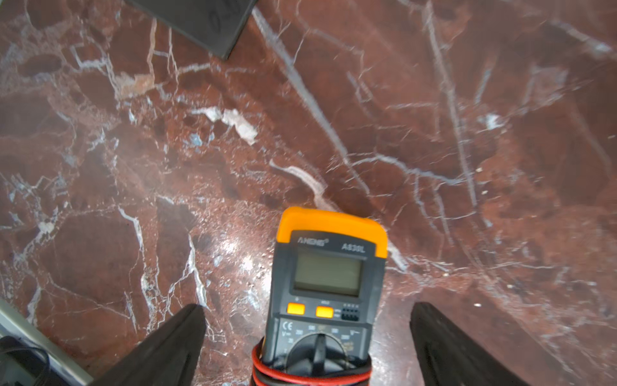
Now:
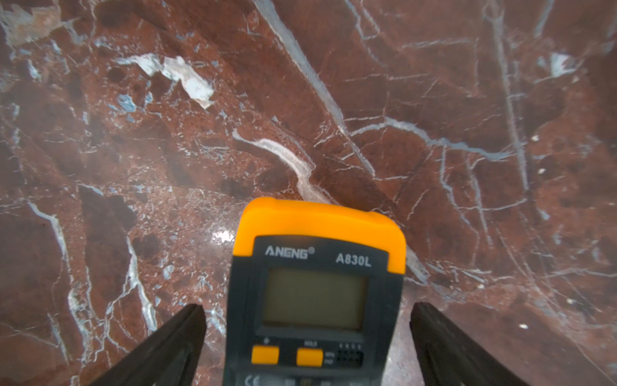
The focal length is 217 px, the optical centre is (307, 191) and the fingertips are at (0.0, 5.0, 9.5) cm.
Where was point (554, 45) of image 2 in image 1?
[488, 108]
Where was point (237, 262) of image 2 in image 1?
[280, 247]
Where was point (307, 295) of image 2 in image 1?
[323, 270]
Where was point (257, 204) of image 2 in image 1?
[291, 210]
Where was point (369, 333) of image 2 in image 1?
[363, 298]
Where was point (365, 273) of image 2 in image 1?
[360, 257]
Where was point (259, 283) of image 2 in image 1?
[293, 261]
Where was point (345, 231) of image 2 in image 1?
[348, 229]
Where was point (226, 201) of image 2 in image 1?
[262, 210]
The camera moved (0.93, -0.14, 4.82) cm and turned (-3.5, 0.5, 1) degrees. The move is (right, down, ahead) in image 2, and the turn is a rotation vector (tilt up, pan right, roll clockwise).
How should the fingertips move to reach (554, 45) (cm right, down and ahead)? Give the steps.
Match in image 1: (488, 108)
Lens distortion: small
With the camera's turn undone = (488, 108) rotated by (3.5, -0.5, -1) degrees = (488, 90)
Shift in x = 488 - 554 = -66 px
Pixels from centre = 488 - 307 = 181 px
Depth = (focal length * move right - pixels from centre * move ahead) / shift = (217 * 0.93 - 181 * 4.82) / (-66) = (201.81 - 872.42) / (-66) = -670.61 / (-66) = 10.2 cm
Right of the camera: about 11.7 cm
Down from the camera: about -6.5 cm
Offset = (right, down, depth) - fingertips = (11.7, -6.5, 10.2) - (0.0, 5.0, 9.5) = (11.7, -11.5, 0.7) cm
Between the fingers? no
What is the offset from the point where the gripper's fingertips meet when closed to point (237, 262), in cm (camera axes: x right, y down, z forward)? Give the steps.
Match in image 1: (280, 247)
Lens distortion: small
With the camera's turn undone = (280, 247) rotated by (3.5, -0.5, -1) degrees = (279, 234)
Shift in x = 279 - 237 = 42 px
Pixels from centre = 279 - 307 = -28 px
Depth = (focal length * move right - pixels from centre * move ahead) / shift = (217 * 0.93 - (-28) * 4.82) / 42 = (201.81 - (-134.96)) / 42 = 336.77 / 42 = 8.0 cm
Right of the camera = (x - centre x) * depth / focal length = (237 - 307) * 8.0 / 217 = -2.6 cm
Down from the camera = (y - centre y) * depth / focal length = (262 - 191) * 8.0 / 217 = 2.6 cm
Offset = (right, down, depth) - fingertips = (-2.6, 2.6, 8.0) - (0.0, 5.0, 9.5) = (-2.6, -2.4, -1.5) cm
Between the fingers? no
